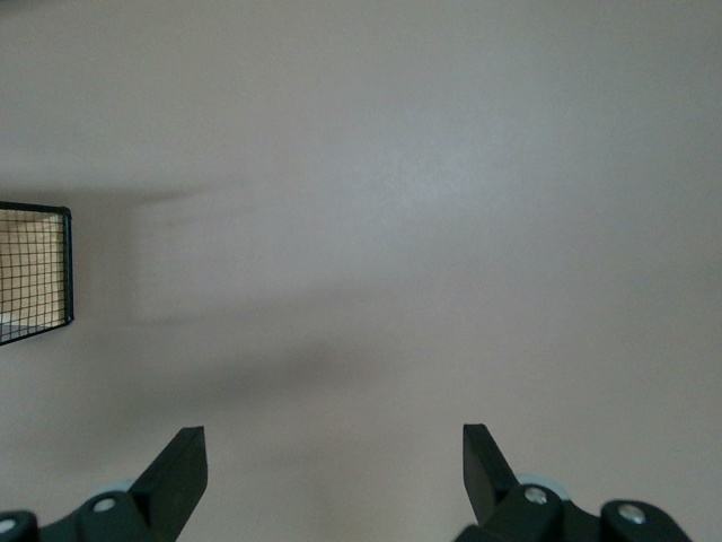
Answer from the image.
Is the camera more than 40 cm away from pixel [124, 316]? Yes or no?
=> yes
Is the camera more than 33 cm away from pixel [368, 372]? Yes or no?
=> yes
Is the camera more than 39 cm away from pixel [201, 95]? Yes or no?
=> yes
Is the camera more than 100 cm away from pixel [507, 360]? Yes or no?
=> no
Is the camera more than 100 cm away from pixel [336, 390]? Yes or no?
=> no
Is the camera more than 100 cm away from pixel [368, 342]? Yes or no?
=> no
